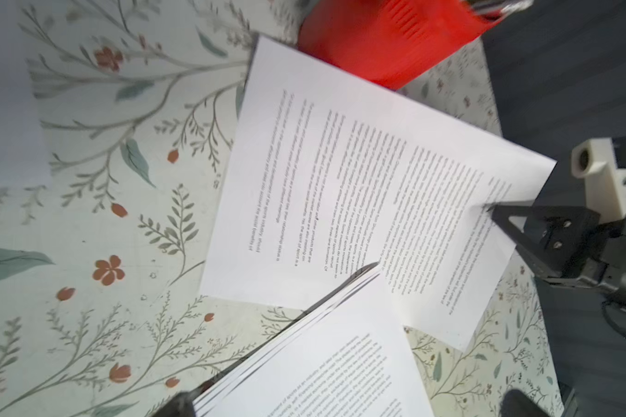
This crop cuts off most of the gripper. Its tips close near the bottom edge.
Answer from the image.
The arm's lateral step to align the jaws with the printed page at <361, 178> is 1.7 centimeters right.
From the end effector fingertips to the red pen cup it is 24.0 centimeters.
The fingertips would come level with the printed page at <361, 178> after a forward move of 22.9 centimeters.
